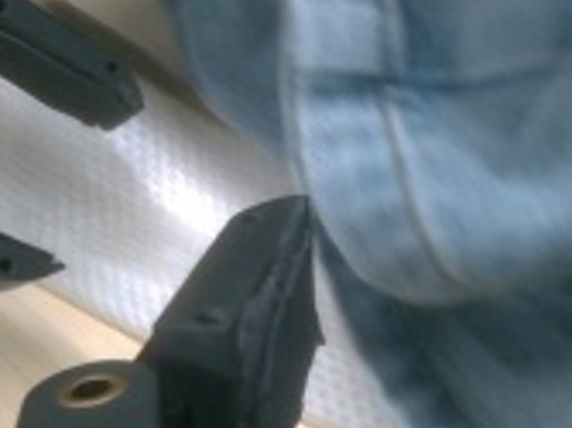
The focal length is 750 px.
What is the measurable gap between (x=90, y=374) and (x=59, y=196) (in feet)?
0.57

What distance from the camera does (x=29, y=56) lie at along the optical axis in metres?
0.20

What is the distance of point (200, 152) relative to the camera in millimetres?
234

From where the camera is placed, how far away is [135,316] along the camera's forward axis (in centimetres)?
21.2

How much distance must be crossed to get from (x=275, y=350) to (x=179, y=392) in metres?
0.01

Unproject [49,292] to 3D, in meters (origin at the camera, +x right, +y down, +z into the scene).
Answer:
(-0.064, 0.022, 0.224)

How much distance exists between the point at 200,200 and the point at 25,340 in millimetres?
60

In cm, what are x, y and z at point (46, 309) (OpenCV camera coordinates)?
(-6.4, 2.6, 22.0)

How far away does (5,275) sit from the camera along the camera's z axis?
0.632 feet

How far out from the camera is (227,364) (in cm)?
6.9

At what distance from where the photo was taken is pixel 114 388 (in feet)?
0.23

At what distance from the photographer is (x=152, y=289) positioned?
0.707 ft

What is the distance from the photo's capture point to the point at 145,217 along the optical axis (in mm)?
228

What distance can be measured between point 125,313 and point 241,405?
149 millimetres

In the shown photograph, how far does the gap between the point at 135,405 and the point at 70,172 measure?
0.18 meters

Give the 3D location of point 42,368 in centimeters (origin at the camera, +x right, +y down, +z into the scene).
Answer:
(-6.3, 4.1, 21.5)

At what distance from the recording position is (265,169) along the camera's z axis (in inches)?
8.97
